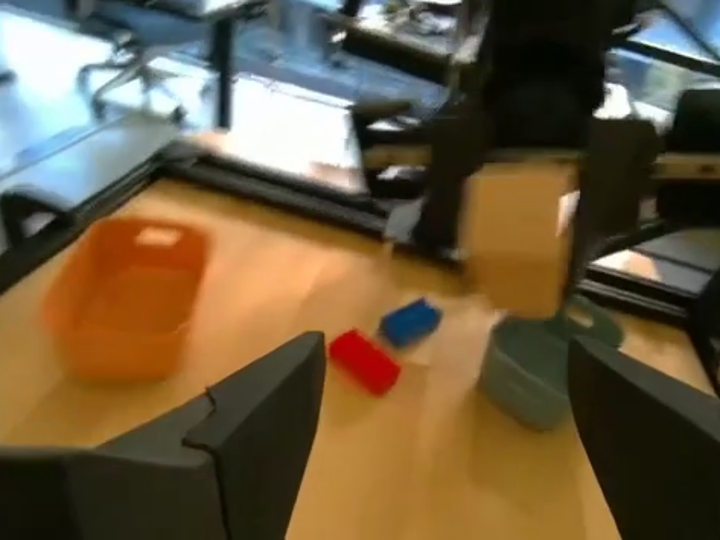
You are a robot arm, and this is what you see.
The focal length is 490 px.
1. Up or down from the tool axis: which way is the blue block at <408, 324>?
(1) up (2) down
(2) down
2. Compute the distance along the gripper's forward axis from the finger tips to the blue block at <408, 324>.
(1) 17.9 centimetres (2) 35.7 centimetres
(2) 35.7 centimetres
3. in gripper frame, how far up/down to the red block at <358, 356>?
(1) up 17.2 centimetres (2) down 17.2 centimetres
(2) down 17.2 centimetres
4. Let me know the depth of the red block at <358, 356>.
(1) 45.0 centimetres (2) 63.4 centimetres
(1) 45.0 centimetres
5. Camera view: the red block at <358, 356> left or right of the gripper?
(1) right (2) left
(2) left
